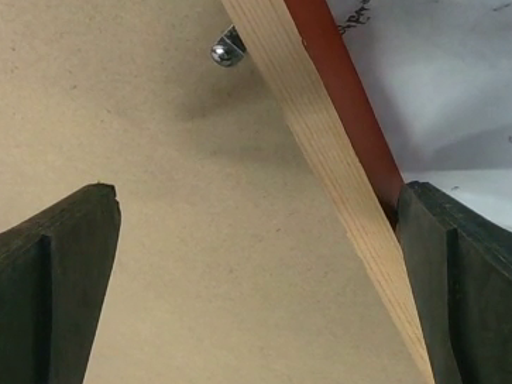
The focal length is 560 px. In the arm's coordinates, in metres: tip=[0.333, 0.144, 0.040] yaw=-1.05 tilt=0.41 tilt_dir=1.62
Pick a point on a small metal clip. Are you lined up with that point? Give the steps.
Small metal clip: at (227, 51)
Spot straight below the gripper: (282, 149)
Gap right in the image ≈ -0.014 m
Gap up in the image ≈ 0.032 m
Image right, in the arm's axes = (cos(yaw), sin(yaw)) = (cos(-1.05), sin(-1.05)) = (0.498, -0.867)
Image up, in the arm's axes = (-sin(yaw), cos(yaw)) = (0.867, 0.498)
Move = gap right × image right + gap up × image up = -0.014 × (0.498, -0.867) + 0.032 × (0.867, 0.498) = (0.021, 0.028) m
New position = tip + move = (0.333, 0.144) + (0.021, 0.028) = (0.354, 0.172) m
Distance to move = √(0.021² + 0.028²) = 0.035 m
Lined up (within 0.02 m)? 0.035 ≥ 0.02, so no
